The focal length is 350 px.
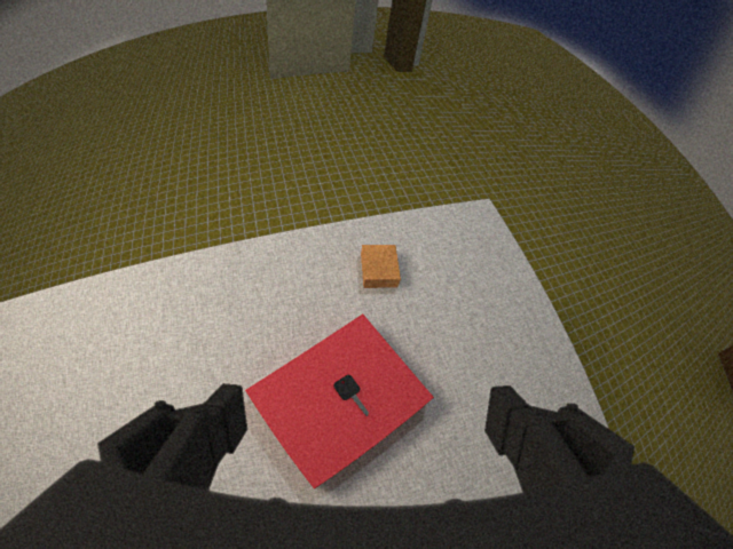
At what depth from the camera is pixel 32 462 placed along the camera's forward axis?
290mm

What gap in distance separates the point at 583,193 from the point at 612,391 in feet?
4.20

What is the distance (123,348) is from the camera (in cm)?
41.6

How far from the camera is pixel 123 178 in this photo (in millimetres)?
1571

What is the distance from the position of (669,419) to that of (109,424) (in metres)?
2.06

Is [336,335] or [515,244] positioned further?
[515,244]

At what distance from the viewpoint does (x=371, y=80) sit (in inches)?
90.38

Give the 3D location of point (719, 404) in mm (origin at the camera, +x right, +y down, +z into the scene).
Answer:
(2087, 768, 1170)

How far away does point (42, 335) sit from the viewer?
15.63 inches

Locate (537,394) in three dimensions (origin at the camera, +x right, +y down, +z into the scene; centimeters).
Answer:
(25.2, 17.6, 44.6)

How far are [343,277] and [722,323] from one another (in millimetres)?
2711

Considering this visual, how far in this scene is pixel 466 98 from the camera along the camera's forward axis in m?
2.31

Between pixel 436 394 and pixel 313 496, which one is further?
pixel 436 394

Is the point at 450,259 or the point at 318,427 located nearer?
the point at 318,427

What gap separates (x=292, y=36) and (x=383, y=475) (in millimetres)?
2527

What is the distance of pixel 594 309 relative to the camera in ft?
4.67

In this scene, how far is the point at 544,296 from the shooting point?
538 millimetres
